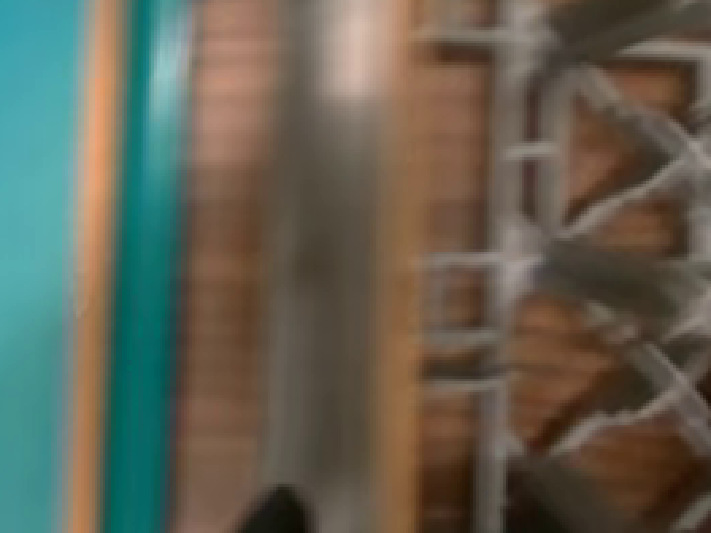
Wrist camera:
<question>Range to the point at (179,136)?
A: 36 cm
B: 66 cm
C: 120 cm
D: 20 cm</question>
<answer>D</answer>
<question>I want to know how far the point at (620,407) is from the camera.
A: 11 cm
B: 76 cm
C: 21 cm
D: 40 cm</question>
<answer>C</answer>
<question>Depth of the point at (185,77) from the viewer?
A: 20 cm
B: 35 cm</question>
<answer>A</answer>
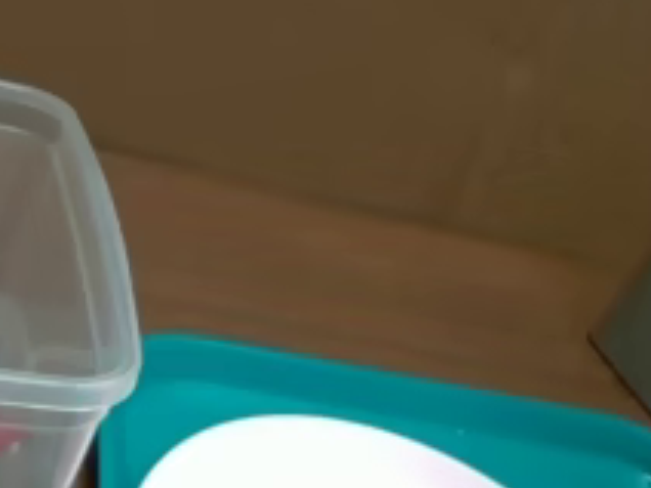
<question>Range to the point at (167,161)?
A: 62 cm
B: 106 cm</question>
<answer>A</answer>
<question>I want to know how far the point at (75,394) is from the camera.
A: 13 cm
B: 61 cm
C: 37 cm
D: 22 cm</question>
<answer>D</answer>
<question>Depth of the point at (502,32) from the viewer?
A: 63 cm
B: 89 cm
C: 174 cm
D: 124 cm</question>
<answer>A</answer>
